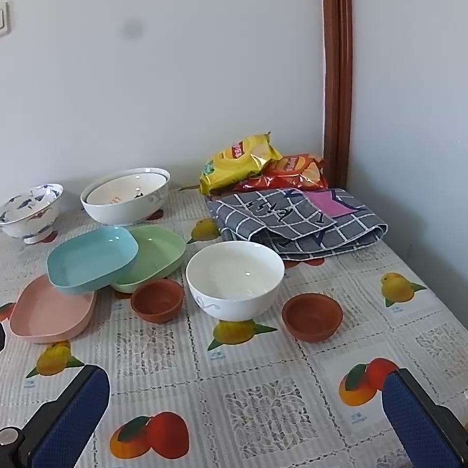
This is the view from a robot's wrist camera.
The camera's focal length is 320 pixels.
Prompt: Please check if the white bowl seen at x=232, y=278's width goes beyond 3 in. (yes/no)
Response: Yes.

Prompt: Estimate how far from the lens the small brown dish seen at x=311, y=316 is.
Response: 15.5 in.

